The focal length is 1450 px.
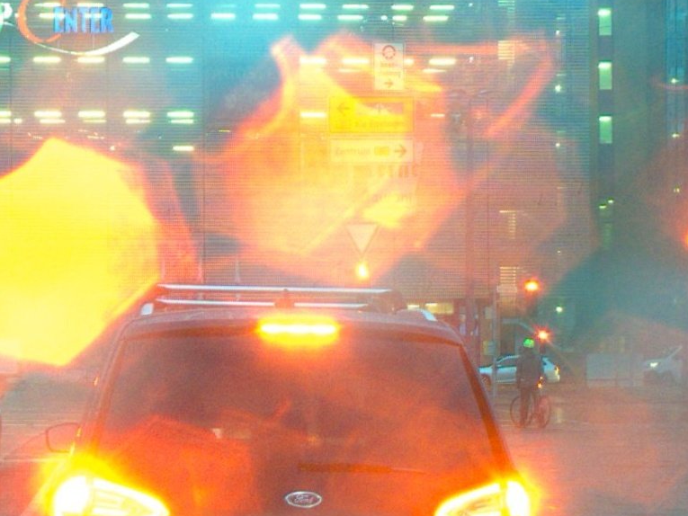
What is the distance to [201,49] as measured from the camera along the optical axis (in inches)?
1066

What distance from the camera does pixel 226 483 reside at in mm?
4631

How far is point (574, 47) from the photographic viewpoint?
2714cm

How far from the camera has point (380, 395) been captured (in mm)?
4713

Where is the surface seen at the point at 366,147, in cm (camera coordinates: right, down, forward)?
(42, -195, 2740)

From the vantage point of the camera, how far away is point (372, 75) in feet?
89.8

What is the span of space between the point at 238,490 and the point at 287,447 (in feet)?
0.70

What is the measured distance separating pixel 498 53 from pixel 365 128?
9.07ft

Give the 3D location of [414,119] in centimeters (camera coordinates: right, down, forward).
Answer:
(131, -248, 2750)

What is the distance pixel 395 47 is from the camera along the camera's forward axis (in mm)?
27564

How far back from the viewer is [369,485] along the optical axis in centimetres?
469

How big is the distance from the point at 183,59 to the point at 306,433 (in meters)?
22.9

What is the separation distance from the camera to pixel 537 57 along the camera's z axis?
89.2 feet

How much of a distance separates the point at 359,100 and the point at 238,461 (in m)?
23.0

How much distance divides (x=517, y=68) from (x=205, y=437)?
23196 millimetres

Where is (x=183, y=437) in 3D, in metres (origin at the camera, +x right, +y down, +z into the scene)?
(-0.52, 0.56, 4.68)

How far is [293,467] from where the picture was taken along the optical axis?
4.68m
